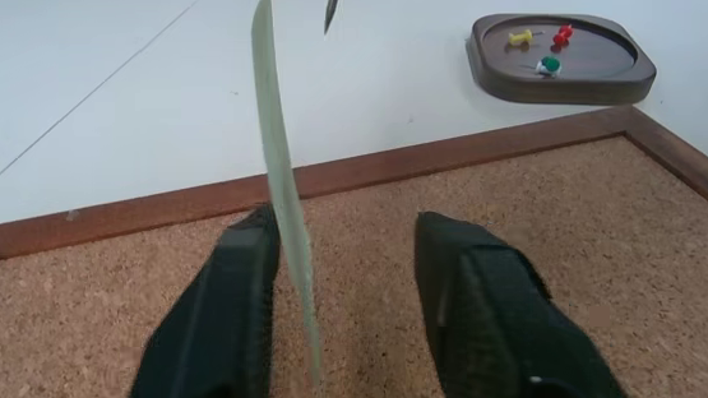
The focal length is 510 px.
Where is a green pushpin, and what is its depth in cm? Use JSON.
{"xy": [549, 65], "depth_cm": 26.5}
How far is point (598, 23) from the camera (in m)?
0.30
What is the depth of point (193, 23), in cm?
38.1
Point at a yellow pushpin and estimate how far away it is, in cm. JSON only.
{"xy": [518, 37], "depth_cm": 29.7}
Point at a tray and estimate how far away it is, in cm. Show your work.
Location: (495, 68)
Edges: (468, 59), (648, 59)
Apparent span = 648 - 468 = 180 px
True span: about 9.4 cm
Distance = focal length * true span / apparent span = 510 * 9.4 / 180 = 26.6 cm
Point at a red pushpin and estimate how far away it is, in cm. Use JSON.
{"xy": [560, 37], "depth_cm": 29.3}
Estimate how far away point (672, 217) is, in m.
0.18
